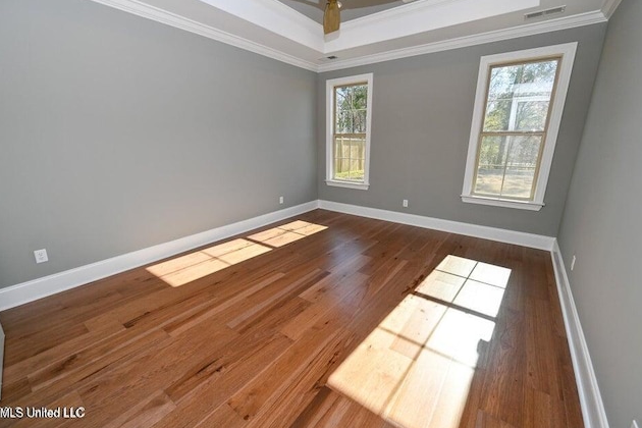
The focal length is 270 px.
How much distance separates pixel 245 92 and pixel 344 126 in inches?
73.6

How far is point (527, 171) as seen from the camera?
3357 millimetres

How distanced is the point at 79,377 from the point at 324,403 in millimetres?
1423

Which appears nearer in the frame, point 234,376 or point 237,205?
point 234,376

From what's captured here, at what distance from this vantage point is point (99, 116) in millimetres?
2494

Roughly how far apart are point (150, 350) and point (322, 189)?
13.0 ft

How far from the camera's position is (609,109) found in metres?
2.08

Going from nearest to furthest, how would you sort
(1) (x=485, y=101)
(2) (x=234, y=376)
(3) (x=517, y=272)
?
(2) (x=234, y=376) < (3) (x=517, y=272) < (1) (x=485, y=101)

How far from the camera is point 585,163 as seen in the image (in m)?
2.52

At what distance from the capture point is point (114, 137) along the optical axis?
2616mm

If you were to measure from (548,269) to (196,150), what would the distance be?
4.19 meters

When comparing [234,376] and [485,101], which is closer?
[234,376]

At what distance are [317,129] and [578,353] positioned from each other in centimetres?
450

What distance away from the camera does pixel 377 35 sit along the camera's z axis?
138 inches

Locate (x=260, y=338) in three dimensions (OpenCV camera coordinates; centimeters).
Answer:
(-42, 87, 188)

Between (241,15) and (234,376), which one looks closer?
(234,376)

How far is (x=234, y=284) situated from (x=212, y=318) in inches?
19.9

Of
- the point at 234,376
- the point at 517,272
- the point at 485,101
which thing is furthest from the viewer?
the point at 485,101

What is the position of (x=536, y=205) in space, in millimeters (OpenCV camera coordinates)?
(2632, -106, 3291)

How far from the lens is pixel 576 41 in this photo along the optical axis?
112 inches

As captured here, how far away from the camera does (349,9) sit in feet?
10.6

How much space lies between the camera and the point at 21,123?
2.12 m

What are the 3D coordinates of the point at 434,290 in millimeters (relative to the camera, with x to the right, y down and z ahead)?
(1040, 705, 2469)
